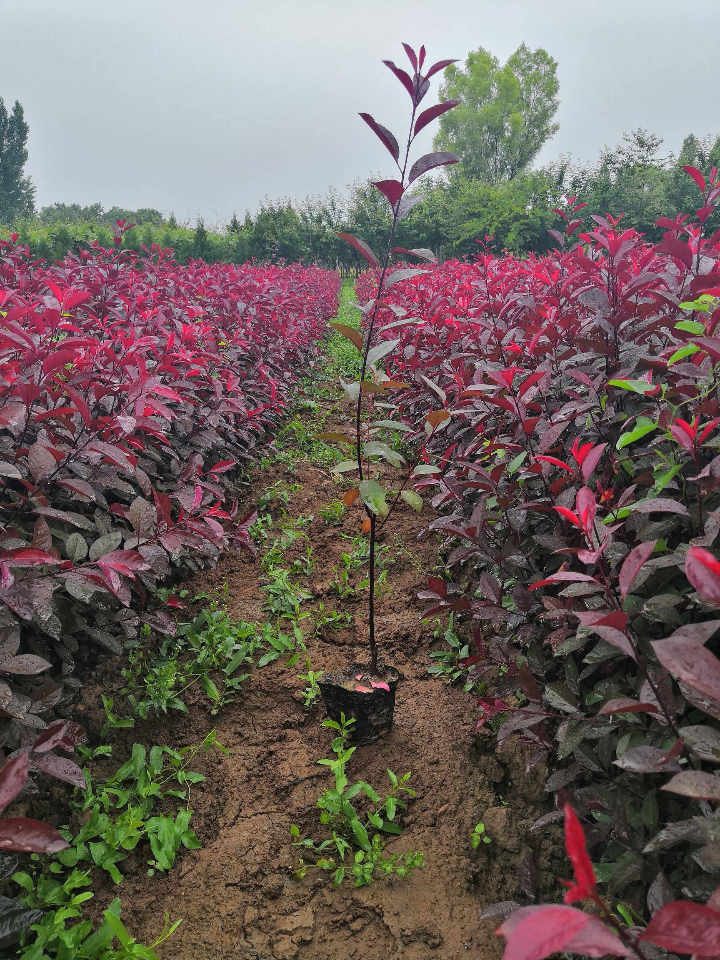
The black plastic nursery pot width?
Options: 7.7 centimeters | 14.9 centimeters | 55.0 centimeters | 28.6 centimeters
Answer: 14.9 centimeters
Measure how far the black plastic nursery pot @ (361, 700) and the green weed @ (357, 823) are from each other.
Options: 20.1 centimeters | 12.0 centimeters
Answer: 20.1 centimeters
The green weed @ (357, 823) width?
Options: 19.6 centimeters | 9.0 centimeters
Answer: 19.6 centimeters
